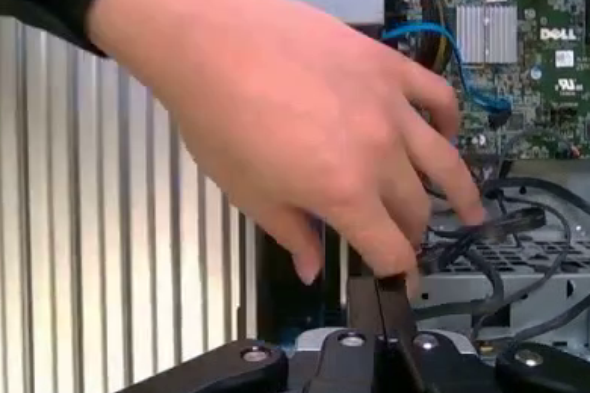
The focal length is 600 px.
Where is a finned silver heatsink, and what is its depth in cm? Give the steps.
Pixel: (484, 26)
Edge pixels: (487, 5), (487, 62)
Size in the image = 62 − 5 = 57 px
True size ≈ 4.1 cm
Distance from the camera = focal length × true size ÷ size in the image = 600 × 4.1 ÷ 57 = 43.2 cm
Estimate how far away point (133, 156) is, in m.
0.46
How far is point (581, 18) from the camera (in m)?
0.44
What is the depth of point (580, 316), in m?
0.36
